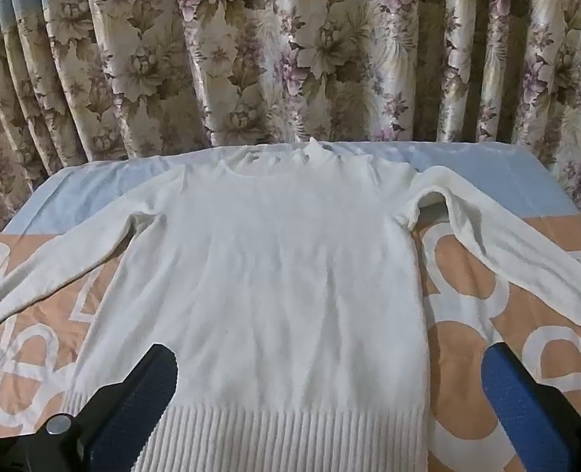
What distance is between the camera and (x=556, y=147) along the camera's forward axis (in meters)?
0.736

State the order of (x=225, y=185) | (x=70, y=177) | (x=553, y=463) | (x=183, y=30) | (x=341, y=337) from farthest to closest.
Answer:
(x=183, y=30) → (x=70, y=177) → (x=225, y=185) → (x=341, y=337) → (x=553, y=463)

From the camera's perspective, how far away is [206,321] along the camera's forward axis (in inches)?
14.79

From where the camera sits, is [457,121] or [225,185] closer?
[225,185]

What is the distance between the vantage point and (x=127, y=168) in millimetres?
683

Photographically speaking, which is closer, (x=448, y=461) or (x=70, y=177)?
(x=448, y=461)

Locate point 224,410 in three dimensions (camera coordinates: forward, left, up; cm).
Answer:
(29.6, 6.0, -15.2)

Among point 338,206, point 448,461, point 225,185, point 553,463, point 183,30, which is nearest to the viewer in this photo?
point 553,463

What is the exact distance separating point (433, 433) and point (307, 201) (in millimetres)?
352

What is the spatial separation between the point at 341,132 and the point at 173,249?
22.03 inches

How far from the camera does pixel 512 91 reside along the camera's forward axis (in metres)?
0.688

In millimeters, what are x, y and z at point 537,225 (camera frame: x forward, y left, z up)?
(434, -340, 16)

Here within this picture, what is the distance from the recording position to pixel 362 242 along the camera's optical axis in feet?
1.457

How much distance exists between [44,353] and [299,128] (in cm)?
65.8

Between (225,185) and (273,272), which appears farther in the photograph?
(225,185)

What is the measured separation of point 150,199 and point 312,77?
0.411 metres

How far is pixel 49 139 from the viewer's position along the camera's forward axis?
0.873 m

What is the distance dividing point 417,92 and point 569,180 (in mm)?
441

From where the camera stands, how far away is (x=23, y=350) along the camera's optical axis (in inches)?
14.44

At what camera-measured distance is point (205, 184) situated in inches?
23.25

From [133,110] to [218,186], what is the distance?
414 mm

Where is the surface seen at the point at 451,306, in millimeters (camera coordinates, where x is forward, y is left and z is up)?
(358, -168, -74)

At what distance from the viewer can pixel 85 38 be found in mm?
753
